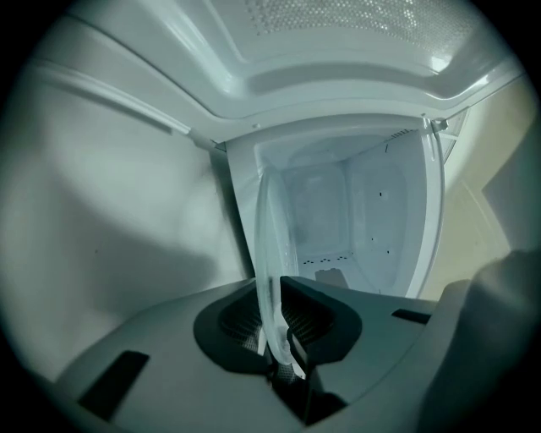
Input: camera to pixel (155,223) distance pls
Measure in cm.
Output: 6.8 centimeters
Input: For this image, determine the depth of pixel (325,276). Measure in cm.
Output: 27.9 centimeters
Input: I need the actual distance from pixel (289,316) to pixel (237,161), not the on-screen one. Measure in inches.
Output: 6.1 inches
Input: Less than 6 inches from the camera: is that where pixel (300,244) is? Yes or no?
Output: no
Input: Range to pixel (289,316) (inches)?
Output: 3.4 inches
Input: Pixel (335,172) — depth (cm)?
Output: 30.0 centimeters
